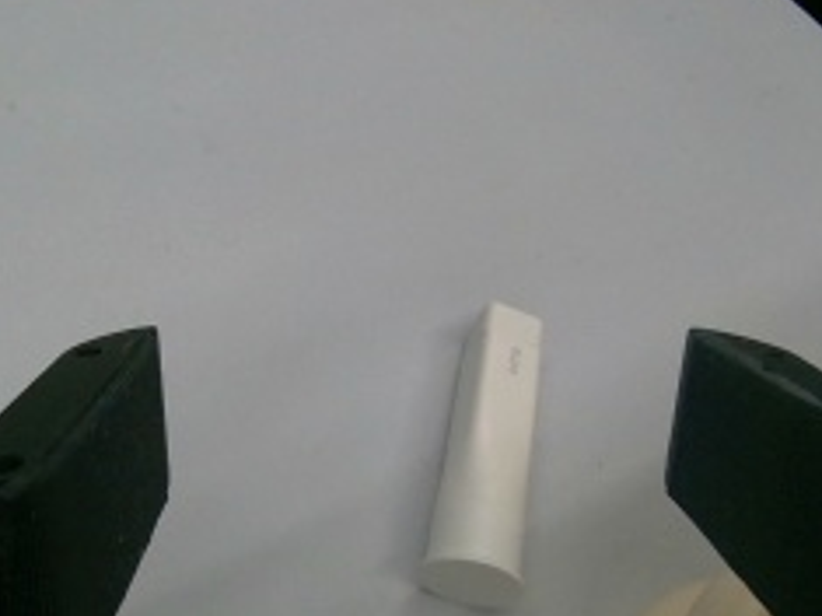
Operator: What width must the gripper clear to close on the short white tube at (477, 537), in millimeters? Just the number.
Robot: 24
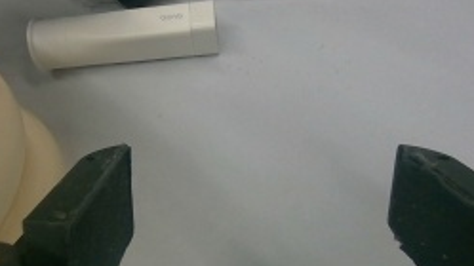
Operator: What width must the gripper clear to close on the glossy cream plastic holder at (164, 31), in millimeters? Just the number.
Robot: 23
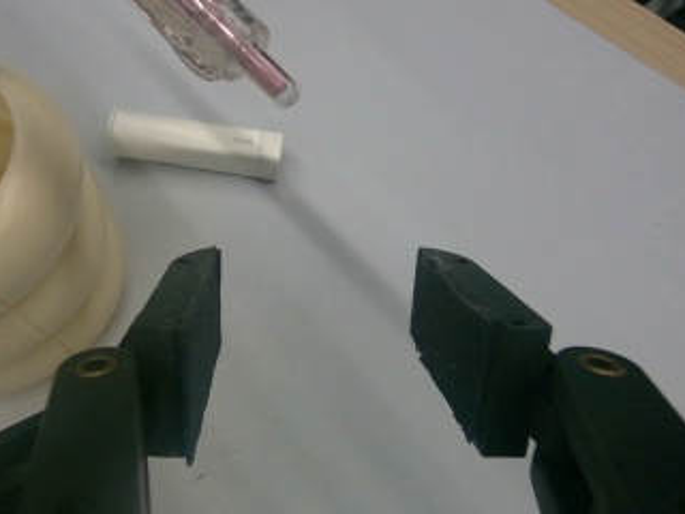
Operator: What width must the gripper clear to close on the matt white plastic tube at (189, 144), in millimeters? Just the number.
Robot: 22
